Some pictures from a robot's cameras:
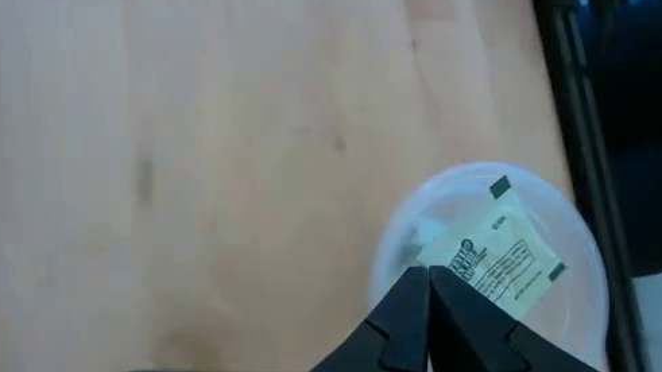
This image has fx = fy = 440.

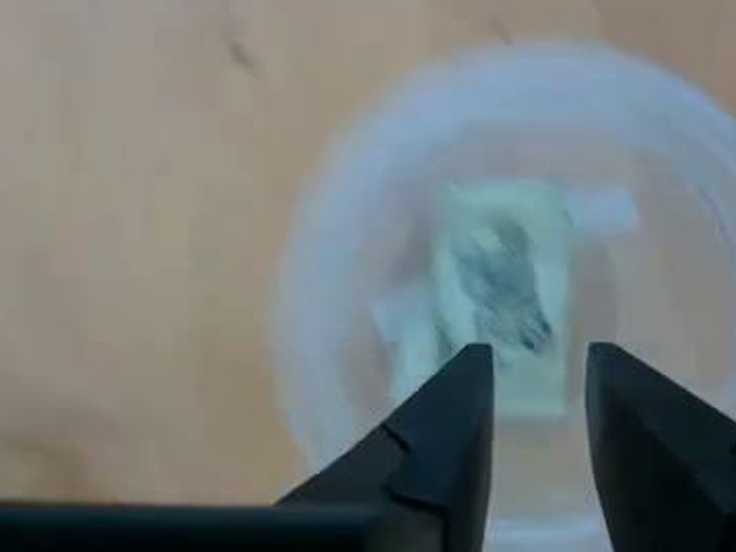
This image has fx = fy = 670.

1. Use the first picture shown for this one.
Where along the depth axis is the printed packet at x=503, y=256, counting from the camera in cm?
15.3
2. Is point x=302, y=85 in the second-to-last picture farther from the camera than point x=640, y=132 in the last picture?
yes
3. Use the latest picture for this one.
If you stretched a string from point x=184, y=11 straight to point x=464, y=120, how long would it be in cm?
7.9
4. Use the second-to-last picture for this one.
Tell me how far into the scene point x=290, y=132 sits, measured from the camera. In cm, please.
21.8
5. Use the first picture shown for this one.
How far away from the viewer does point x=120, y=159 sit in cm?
19.6
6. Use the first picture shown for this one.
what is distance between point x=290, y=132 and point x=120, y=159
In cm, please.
7.5
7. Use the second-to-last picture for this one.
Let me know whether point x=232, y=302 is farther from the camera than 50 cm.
no
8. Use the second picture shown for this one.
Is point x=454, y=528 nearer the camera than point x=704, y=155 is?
yes
